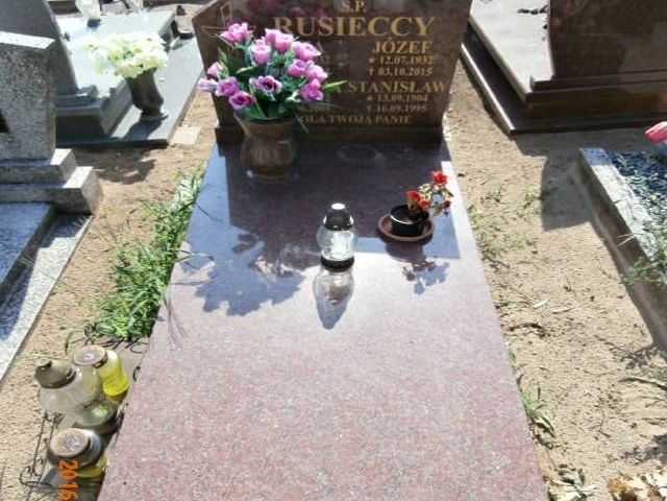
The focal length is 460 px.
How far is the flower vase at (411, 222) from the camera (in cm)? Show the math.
Edges: (389, 218), (428, 218)
True size ≈ 11.0 cm
Size in the image = 428 - 389 = 39 px
Distance from the camera = focal length · true size / size in the image = 460 · 11.0 / 39 = 129.7 cm
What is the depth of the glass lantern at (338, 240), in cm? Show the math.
Edges: (336, 202), (335, 270)
True size ≈ 18.3 cm
Size in the image = √((336 - 335)² + (270 - 202)²) = 68 px
Distance from the camera = focal length · true size / size in the image = 460 · 18.3 / 68 = 123.8 cm
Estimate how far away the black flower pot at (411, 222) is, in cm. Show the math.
Edges: (389, 218), (428, 218)
True size ≈ 11.0 cm
Size in the image = 428 - 389 = 39 px
Distance from the camera = focal length · true size / size in the image = 460 · 11.0 / 39 = 129.7 cm
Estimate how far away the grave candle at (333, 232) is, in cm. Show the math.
Edges: (335, 202), (335, 270)
True size ≈ 18.2 cm
Size in the image = 270 - 202 = 68 px
Distance from the camera = focal length · true size / size in the image = 460 · 18.2 / 68 = 123.1 cm
